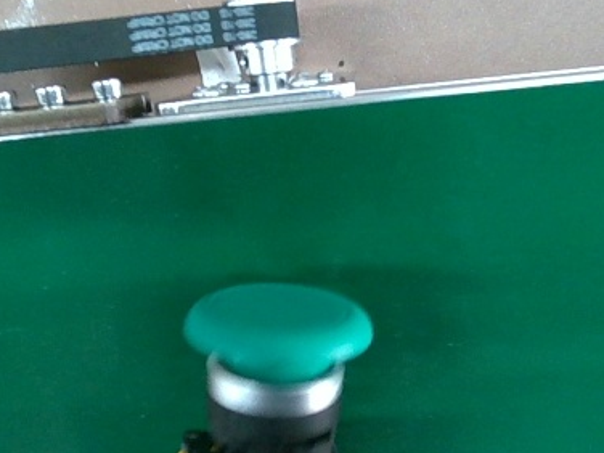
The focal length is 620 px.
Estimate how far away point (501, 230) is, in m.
0.15
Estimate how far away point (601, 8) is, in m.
0.20
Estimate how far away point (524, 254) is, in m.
0.15
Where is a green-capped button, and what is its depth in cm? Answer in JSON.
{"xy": [277, 333], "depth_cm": 11.9}
